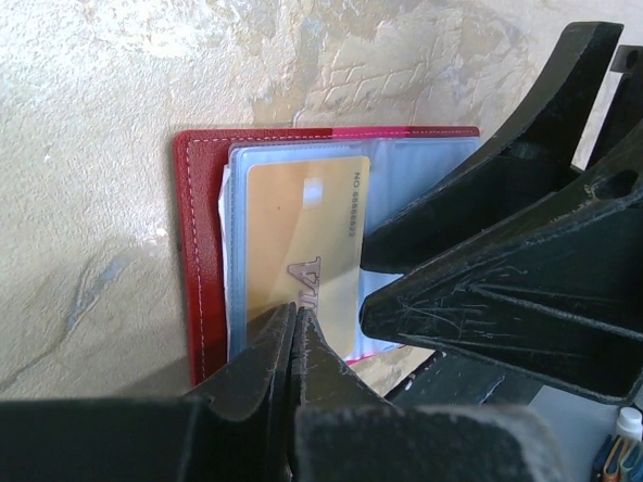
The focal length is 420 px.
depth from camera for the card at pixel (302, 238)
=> Estimated at 150 mm.
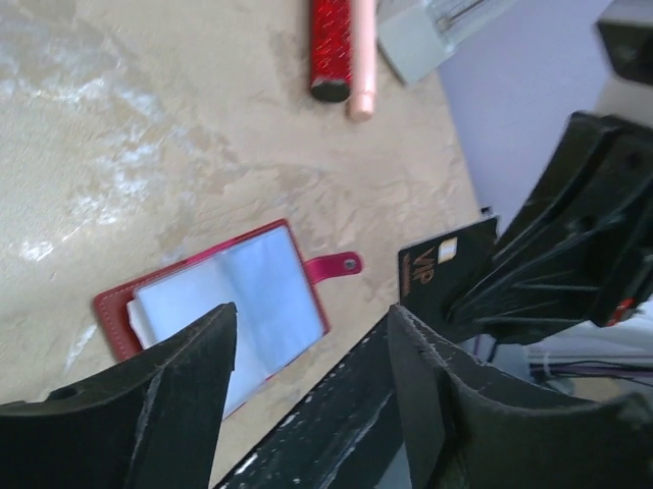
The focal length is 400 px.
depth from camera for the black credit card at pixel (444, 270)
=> Estimated at 203 mm.
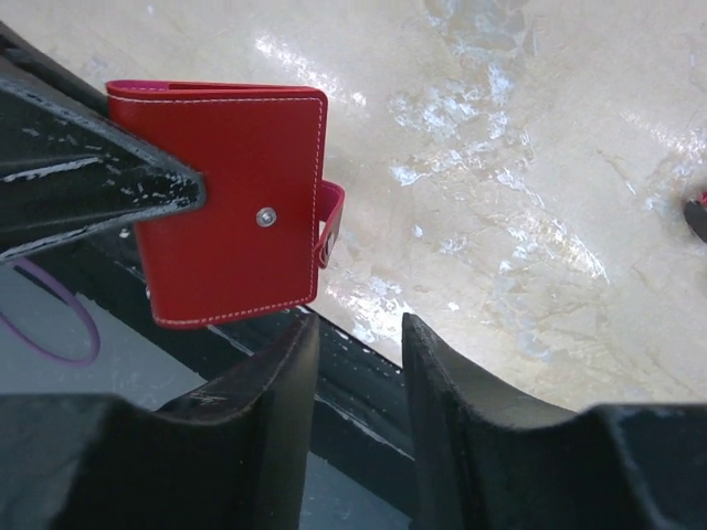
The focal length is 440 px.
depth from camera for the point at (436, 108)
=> Estimated at 346 mm.
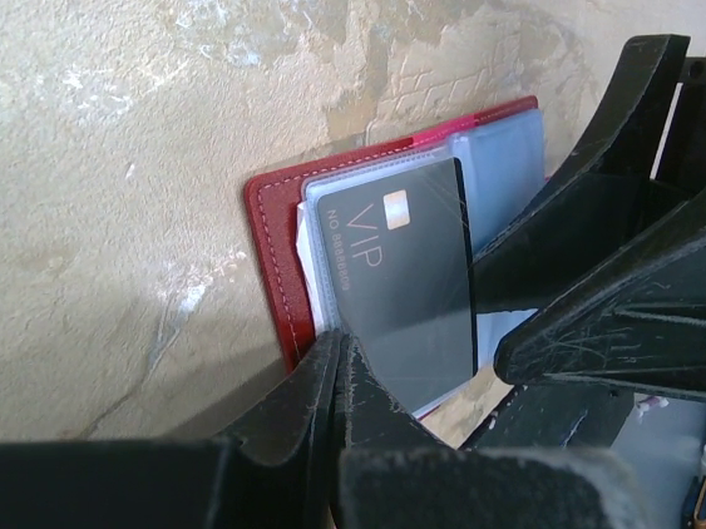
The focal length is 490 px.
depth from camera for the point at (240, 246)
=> Estimated at 129 mm.
